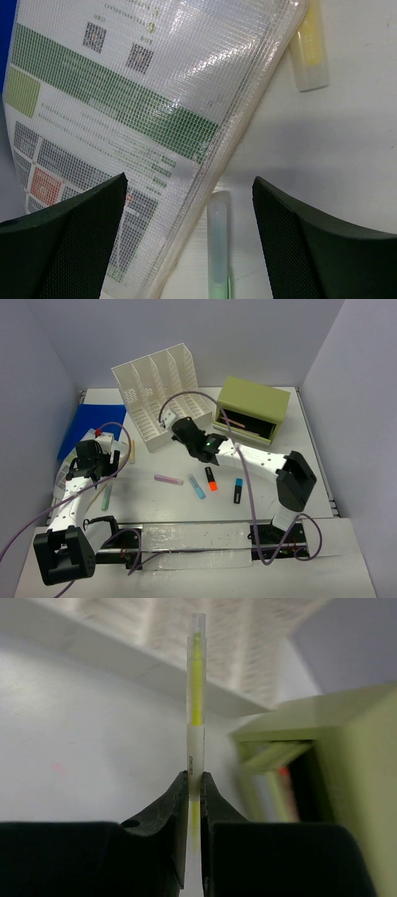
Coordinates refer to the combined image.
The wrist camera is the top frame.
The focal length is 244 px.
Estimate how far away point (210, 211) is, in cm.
21.0
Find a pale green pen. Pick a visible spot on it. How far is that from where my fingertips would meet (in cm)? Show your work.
Where the fingertips would meet: at (187, 179), depth ≈ 14.9 cm
Pale green pen: at (218, 244), depth ≈ 21.2 cm
Ahead = object depth - fingertip depth = 21.2 - 14.9 = 6.3 cm
Right of the fingertips ≈ 2.4 cm
Down from the fingertips ≈ 6.3 cm
Total distance = sqrt(ahead^2 + right^2 + down^2) = sqrt(6.3^2 + 2.4^2 + 6.3^2) = 9.2 cm
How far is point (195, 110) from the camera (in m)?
0.198
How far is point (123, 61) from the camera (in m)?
0.204
